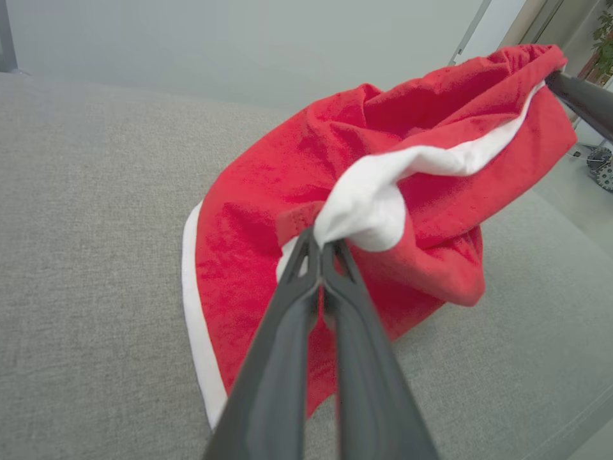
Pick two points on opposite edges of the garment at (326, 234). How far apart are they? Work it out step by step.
True size ≈ 23.7 cm
Endpoints: (183, 302), (565, 123)
Apparent size = √((565 - 183)² + (302 - 123)²) = 422 px
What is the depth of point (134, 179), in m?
0.229
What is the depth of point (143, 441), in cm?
13.5
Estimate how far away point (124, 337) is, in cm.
15.6
